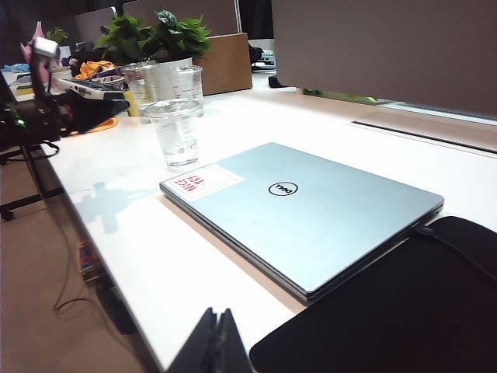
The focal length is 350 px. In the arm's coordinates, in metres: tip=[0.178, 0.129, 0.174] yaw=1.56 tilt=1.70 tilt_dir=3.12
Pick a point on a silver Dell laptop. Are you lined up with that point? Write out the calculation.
Silver Dell laptop: at (311, 210)
Spot straight below the gripper: below the picture
Error right in the picture: about 0.064 m
Error up in the picture: about 0.302 m
Picture right, in the arm's axes = (cos(yaw), sin(yaw)) = (cos(1.56), sin(1.56)) = (0.011, 1.000)
Picture up, in the arm's axes = (-sin(yaw), cos(yaw)) = (-1.000, 0.011)
Move = error right * picture right + error up * picture up = 0.064 * (0.011, 1.000) + 0.302 * (-1.000, 0.011) = (-0.301, 0.067) m
Target = tip + move = (0.178, 0.129) + (-0.301, 0.067) = (-0.123, 0.196) m
Length of the move = sqrt((-0.301)^2 + 0.067^2) = 0.308 m
Lined up (within 0.02 m)? 0.308 >= 0.02, so no
